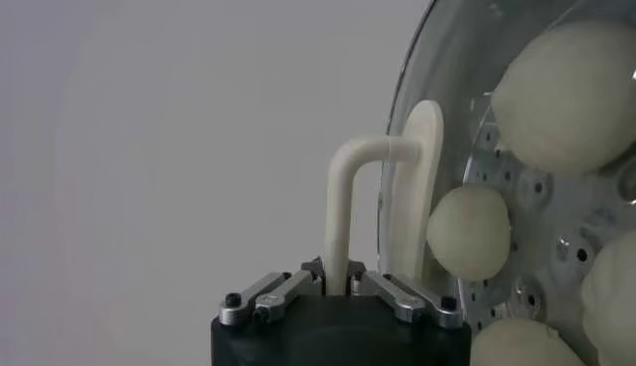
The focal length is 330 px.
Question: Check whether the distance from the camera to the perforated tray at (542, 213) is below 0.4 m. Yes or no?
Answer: Yes.

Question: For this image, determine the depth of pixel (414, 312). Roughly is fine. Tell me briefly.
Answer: Pixel (414, 312) appears at a camera distance of 0.15 m.

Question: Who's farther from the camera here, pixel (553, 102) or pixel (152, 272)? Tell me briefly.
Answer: Looking at pixel (553, 102) and pixel (152, 272), the one further back is pixel (152, 272).

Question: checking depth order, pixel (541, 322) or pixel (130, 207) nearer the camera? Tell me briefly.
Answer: Between pixel (541, 322) and pixel (130, 207), the one closer to the camera is pixel (541, 322).

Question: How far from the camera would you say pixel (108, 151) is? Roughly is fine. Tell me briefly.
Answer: The distance from the camera to pixel (108, 151) is 0.51 m.

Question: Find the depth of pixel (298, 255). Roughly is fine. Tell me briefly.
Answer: From the lens, pixel (298, 255) is about 0.54 m away.

